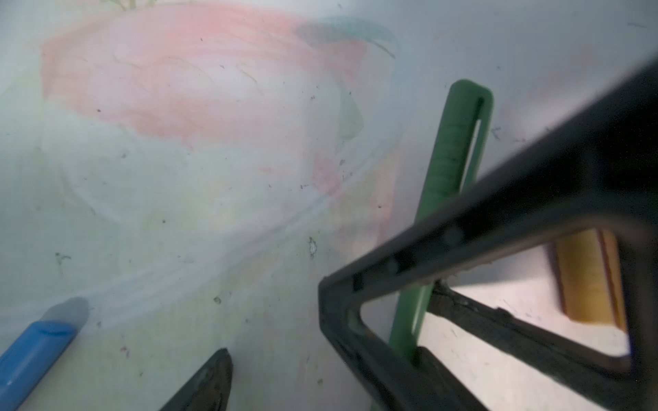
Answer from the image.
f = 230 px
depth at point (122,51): 0.121m
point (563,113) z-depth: 0.122m
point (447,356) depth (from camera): 0.102m
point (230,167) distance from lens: 0.113m
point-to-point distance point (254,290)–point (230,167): 0.057m
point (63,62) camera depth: 0.119m
